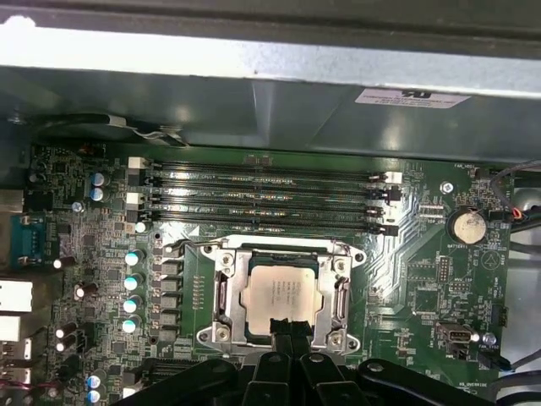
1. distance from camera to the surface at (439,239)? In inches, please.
Roughly 8.4 inches from the viewpoint.
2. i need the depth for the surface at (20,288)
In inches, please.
Its depth is about 7.1 inches.
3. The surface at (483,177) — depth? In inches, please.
8.3 inches from the camera.
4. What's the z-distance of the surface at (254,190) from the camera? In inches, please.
About 8.2 inches from the camera.
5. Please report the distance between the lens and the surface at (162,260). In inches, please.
I'd say 8.3 inches.
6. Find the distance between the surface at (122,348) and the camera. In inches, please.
Around 8.3 inches.
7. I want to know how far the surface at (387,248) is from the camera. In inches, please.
8.3 inches or so.
